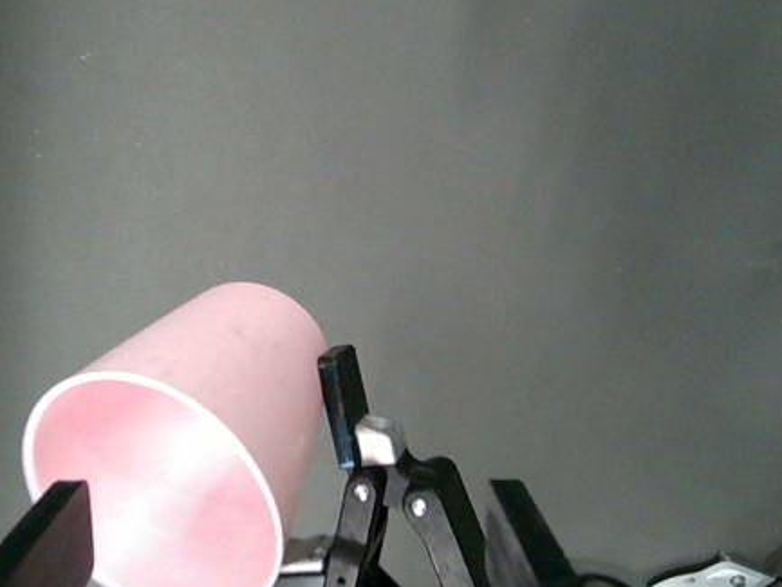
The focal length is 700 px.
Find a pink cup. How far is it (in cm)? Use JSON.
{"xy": [186, 428], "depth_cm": 24.0}
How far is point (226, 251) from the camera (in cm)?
61.9
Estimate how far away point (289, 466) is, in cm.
19.7
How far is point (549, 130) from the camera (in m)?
0.547
